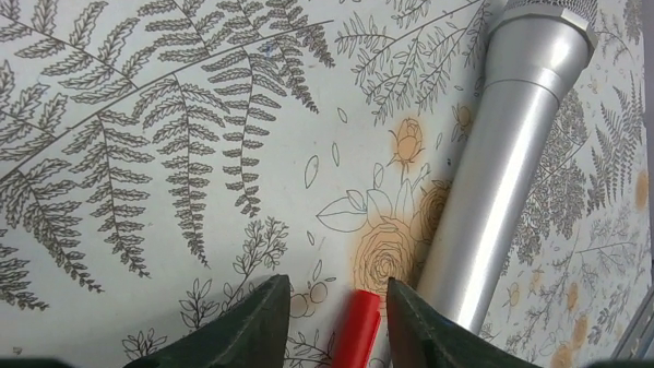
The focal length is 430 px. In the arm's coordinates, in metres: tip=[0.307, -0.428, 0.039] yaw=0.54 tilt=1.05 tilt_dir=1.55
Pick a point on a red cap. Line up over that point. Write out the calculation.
Red cap: pixel (363, 317)
Where the gripper would land: (309, 282)
Offset right in the image ≈ 0.021 m
Offset up in the image ≈ -0.016 m
Image right, in the arm's axes = (cos(yaw), sin(yaw)) = (cos(0.54), sin(0.54)) = (0.858, 0.514)
Image up, in the arm's axes = (-sin(yaw), cos(yaw)) = (-0.514, 0.858)
Move = offset right * image right + offset up * image up = 0.021 * (0.858, 0.514) + (-0.016) * (-0.514, 0.858) = (0.026, -0.003) m
Target = tip + move = (0.307, -0.428) + (0.026, -0.003) = (0.333, -0.431) m
Distance to move = sqrt(0.026^2 + (-0.003)^2) = 0.026 m
Lined up already (within 0.02 m)? 0.026 >= 0.02, so no
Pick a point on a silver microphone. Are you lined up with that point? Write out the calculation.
Silver microphone: pixel (542, 42)
Where the gripper would land: (309, 282)
Offset right in the image ≈ 0.098 m
Offset up in the image ≈ 0.102 m
Image right, in the arm's axes = (cos(yaw), sin(yaw)) = (cos(0.54), sin(0.54)) = (0.858, 0.514)
Image up, in the arm's axes = (-sin(yaw), cos(yaw)) = (-0.514, 0.858)
Move = offset right * image right + offset up * image up = 0.098 * (0.858, 0.514) + 0.102 * (-0.514, 0.858) = (0.032, 0.138) m
Target = tip + move = (0.307, -0.428) + (0.032, 0.138) = (0.339, -0.290) m
Distance to move = sqrt(0.032^2 + 0.138^2) = 0.142 m
Lined up (within 0.02 m)? 0.142 >= 0.02, so no
